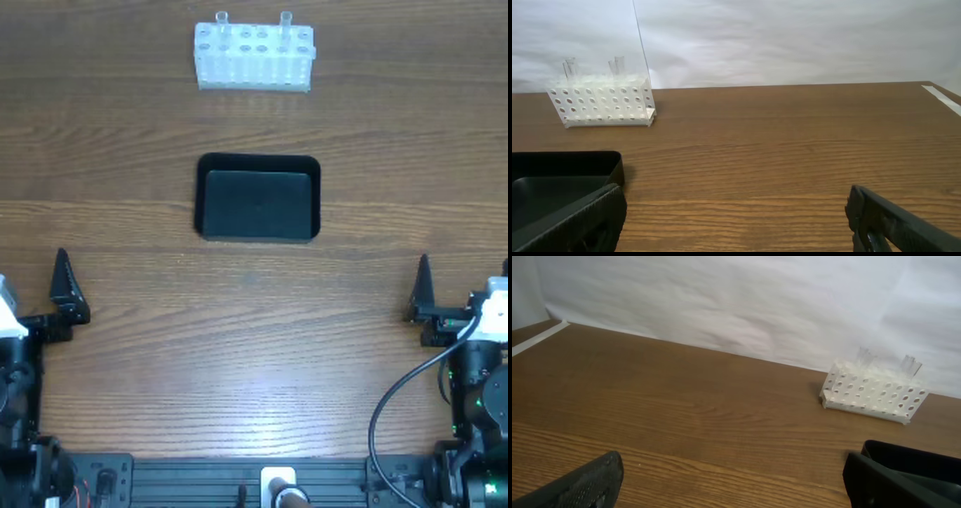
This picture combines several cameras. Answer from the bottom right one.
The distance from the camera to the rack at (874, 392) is 44 cm.
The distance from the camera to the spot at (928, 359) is 58 cm.
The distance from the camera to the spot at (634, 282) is 57 cm.
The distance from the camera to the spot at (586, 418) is 34 cm.
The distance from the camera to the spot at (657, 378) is 47 cm.
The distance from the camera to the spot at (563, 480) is 7 cm.
